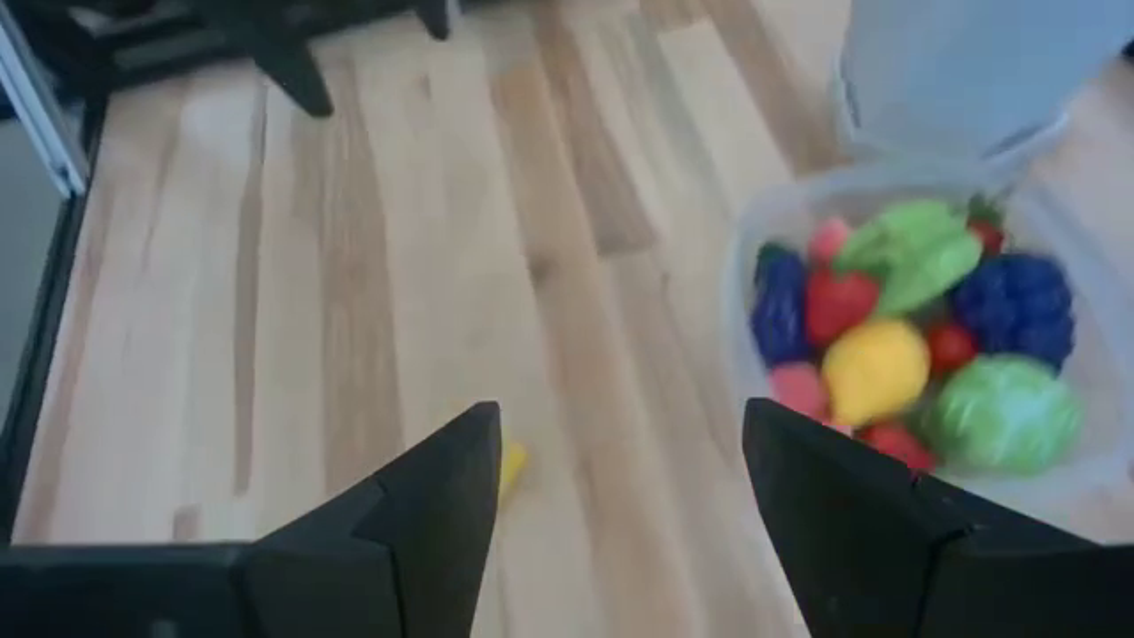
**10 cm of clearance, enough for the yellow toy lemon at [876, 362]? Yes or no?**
Yes.

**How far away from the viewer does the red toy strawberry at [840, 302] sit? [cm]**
26.4 cm.

